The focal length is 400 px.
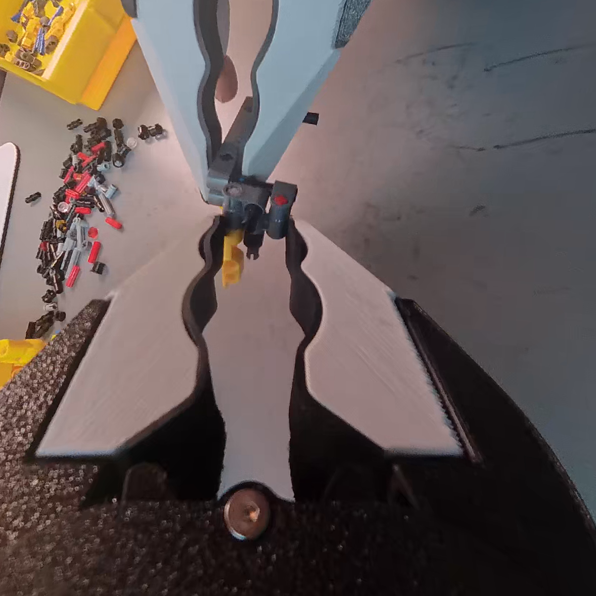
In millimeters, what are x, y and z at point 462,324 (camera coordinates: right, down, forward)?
(60, 8, 159)

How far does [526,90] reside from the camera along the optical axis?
0.532 feet

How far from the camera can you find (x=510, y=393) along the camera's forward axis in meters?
0.149

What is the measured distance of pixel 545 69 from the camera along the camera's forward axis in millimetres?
160

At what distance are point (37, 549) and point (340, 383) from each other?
51mm

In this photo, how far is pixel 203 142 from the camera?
0.131m

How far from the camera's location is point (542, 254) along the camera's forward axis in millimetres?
151

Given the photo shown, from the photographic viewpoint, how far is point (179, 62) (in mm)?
116

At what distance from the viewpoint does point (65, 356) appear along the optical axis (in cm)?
7.7

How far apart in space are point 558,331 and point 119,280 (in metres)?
0.233

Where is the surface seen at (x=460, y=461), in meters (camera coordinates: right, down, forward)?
(0.025, 0.025, 0.068)

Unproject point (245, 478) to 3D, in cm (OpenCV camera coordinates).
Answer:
(-2.6, 8.0, 18.9)

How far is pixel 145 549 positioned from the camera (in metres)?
0.050

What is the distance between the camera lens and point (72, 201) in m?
0.289
